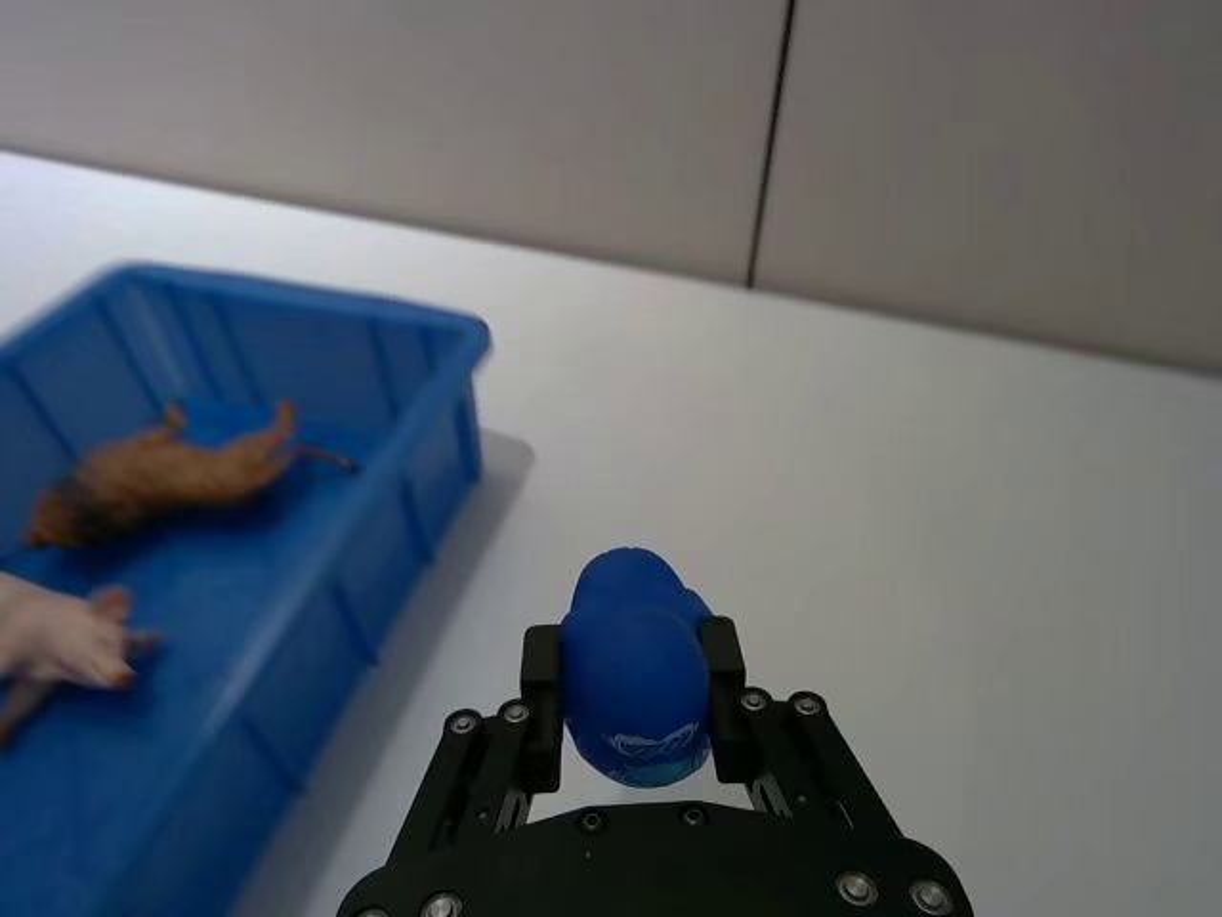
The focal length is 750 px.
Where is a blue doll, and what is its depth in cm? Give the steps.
Position in the image: (634, 673)
Edges: (562, 667), (709, 667)
Size in the image = 709 - 562 = 147 px
Physical size ~ 3.1 cm
Distance from the camera = focal length * physical size / size in the image = 750 * 3.1 / 147 = 15.8 cm
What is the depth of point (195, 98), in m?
0.492
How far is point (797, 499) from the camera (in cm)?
32.5
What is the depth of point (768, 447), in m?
0.347
